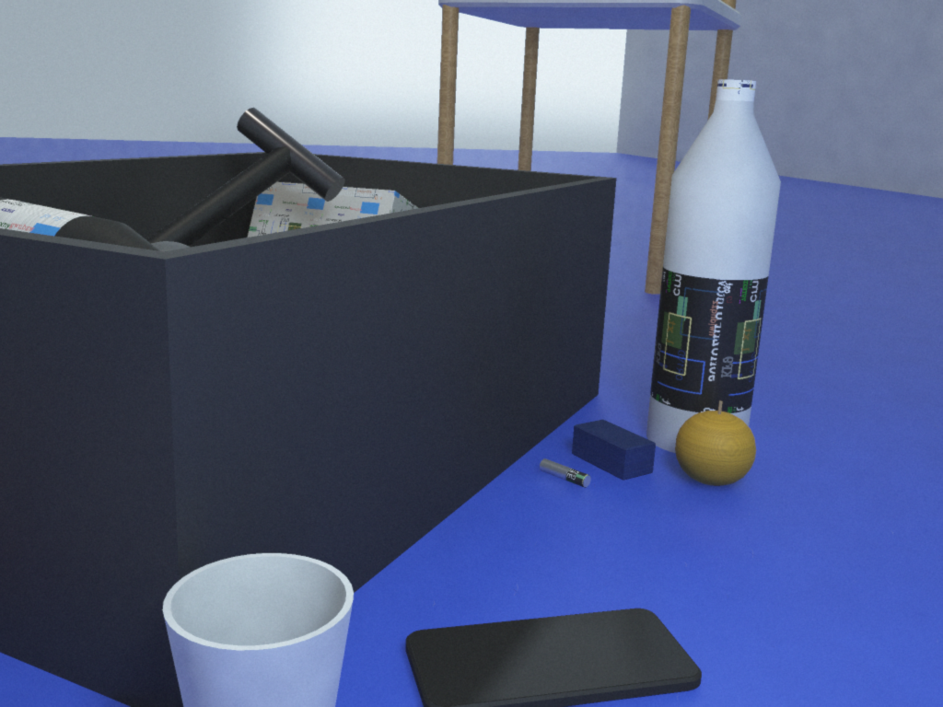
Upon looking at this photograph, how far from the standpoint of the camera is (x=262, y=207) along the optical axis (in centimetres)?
96.8

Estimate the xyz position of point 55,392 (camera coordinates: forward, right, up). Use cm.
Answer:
(41.7, -18.7, -1.8)

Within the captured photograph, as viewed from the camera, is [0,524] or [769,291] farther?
[769,291]

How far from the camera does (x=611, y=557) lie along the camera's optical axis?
61.1 cm

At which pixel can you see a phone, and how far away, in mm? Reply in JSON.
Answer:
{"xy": [550, 661], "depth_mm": 480}

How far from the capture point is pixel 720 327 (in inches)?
30.03

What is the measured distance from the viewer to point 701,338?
76.8 cm

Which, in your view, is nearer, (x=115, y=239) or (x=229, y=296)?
(x=229, y=296)

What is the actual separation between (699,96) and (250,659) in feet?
16.515

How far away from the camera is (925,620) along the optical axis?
551 mm

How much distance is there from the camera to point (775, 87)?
14.441 feet

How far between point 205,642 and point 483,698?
0.154 m

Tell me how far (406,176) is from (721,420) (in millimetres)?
441

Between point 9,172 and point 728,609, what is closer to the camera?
point 728,609

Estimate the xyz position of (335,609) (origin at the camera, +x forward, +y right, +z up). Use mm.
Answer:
(406, -59, -112)

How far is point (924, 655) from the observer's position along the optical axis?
51.5 cm

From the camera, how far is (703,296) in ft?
2.493

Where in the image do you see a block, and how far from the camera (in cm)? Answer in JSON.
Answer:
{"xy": [613, 449], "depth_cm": 74.1}

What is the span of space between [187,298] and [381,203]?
540 mm
